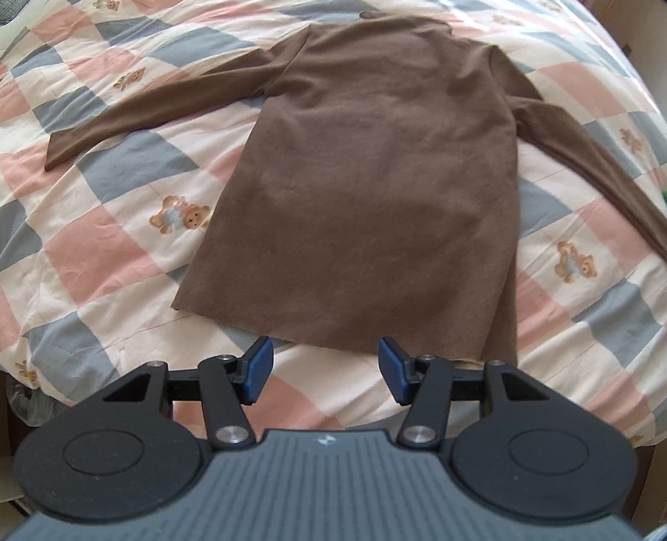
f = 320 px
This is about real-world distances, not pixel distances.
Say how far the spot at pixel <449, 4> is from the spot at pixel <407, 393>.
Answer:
31.2 in
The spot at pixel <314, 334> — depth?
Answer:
11.5 in
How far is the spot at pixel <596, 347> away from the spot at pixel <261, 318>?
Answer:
15.7 in
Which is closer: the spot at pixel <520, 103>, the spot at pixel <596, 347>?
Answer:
The spot at pixel <596, 347>
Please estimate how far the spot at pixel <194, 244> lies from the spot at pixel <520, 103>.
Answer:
19.2 in
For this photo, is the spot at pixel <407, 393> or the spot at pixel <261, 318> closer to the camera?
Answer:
The spot at pixel <407, 393>
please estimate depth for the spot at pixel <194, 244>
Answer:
12.9 in
